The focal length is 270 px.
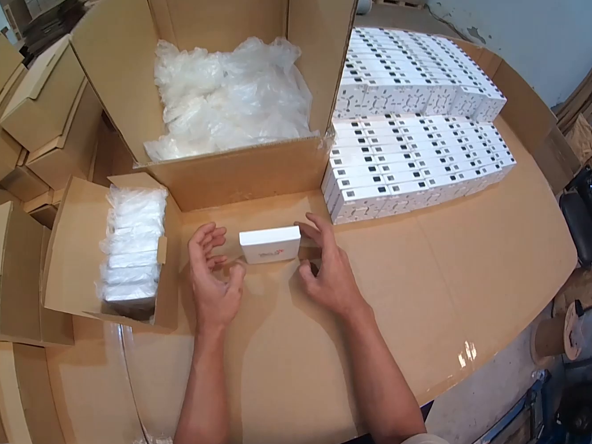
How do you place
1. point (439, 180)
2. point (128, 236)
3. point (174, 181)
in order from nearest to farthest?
point (128, 236), point (174, 181), point (439, 180)

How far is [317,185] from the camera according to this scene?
51.5 cm

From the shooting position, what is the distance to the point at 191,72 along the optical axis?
0.408m

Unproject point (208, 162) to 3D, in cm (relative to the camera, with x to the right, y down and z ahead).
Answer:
(-12.4, -8.5, 36.7)

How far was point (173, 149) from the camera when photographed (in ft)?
1.438

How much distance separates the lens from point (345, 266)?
0.398m

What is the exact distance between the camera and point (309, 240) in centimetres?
46.5

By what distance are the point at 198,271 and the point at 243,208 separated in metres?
0.182

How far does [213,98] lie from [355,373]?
541mm

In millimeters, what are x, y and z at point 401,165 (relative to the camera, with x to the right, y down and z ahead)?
(196, -103, 469)

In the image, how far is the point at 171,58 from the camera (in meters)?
0.404

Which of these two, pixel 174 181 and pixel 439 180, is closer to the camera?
pixel 174 181

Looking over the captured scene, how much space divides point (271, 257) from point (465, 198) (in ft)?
1.570

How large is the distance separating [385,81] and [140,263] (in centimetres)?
51.9

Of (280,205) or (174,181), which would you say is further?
(280,205)

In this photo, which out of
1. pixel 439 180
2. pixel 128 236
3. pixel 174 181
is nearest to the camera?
pixel 128 236

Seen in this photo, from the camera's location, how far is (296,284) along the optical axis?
434mm

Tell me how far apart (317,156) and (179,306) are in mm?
335

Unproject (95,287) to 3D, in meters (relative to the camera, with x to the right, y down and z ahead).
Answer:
(-0.270, 0.092, 0.291)

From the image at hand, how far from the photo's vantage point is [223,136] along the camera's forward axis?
41.9 centimetres

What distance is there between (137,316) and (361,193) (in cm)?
42.1

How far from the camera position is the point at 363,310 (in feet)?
1.239
